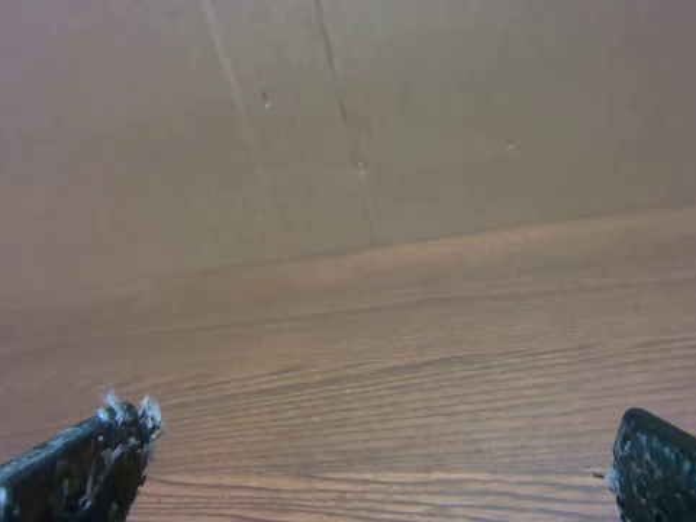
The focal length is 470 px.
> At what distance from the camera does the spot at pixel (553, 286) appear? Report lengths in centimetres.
45.1 centimetres
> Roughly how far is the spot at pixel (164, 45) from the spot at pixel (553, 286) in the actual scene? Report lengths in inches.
21.8 inches
